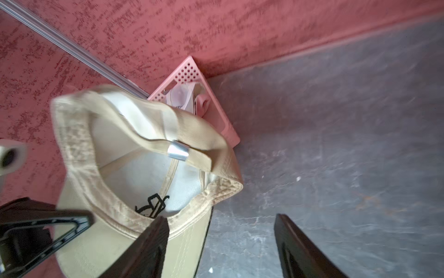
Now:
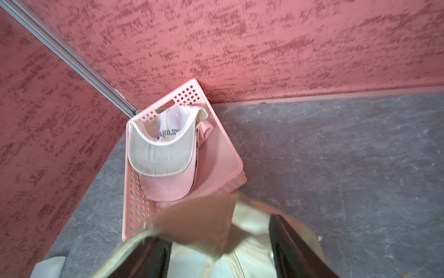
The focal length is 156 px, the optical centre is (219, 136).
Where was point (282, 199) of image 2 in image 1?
[269, 152]
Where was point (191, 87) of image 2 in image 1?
[189, 64]
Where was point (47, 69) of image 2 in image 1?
[72, 72]
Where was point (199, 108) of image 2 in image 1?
[195, 83]
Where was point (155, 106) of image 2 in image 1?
[161, 88]
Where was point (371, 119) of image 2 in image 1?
[358, 63]
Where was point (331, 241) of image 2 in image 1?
[307, 179]
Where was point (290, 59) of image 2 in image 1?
[273, 16]
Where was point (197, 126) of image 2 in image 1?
[195, 100]
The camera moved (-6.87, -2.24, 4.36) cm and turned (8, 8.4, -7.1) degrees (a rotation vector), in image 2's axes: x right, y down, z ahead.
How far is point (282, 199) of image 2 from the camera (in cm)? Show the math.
In image 1: (269, 152)
Lens distortion: small
With the camera's turn undone = (269, 152) rotated by (-8, -8.4, 7.1) degrees = (242, 178)
Disparity in x = 242 - 282 = -40 px
Pixels from centre = 242 - 219 = 23 px
Depth = (focal length * move right - pixels from centre * move ahead) / disparity = (156 * (-6.87) - 23 * 4.36) / (-40) = (-1071.72 - 100.28) / (-40) = -1172 / (-40) = 29.3 cm
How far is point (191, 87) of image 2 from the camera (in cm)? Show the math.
In image 1: (189, 64)
Lens distortion: small, but non-square pixels can throw off triangulation
Depth by eye ~ 49.1 cm
